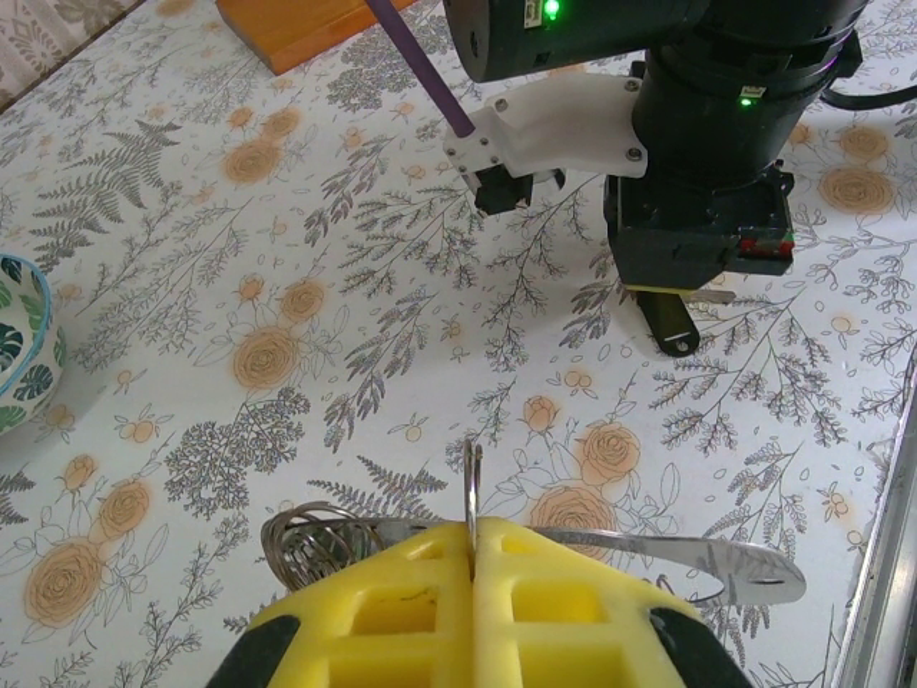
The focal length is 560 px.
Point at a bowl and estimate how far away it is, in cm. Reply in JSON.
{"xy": [33, 344], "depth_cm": 28.2}
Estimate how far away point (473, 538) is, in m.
0.082
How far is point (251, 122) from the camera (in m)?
0.434
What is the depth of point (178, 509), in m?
0.286
